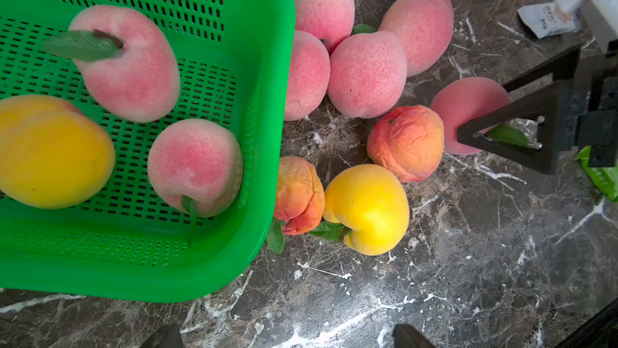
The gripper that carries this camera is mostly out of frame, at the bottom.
How far in the gripper's pointing direction does the basket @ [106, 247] lie beyond the fingertips? (in cm) Leave out the unit.
8.5

Approach-axis distance from fingertips to the orange-red peach @ [474, 96], please. (in cm) Leave out the unit.
19.6

Lateral offset direction of the orange-red peach @ [474, 96] relative to the TCP: left or right?
right

On which side, left or right, of the fingers is the orange peach @ [301, 201]?
right

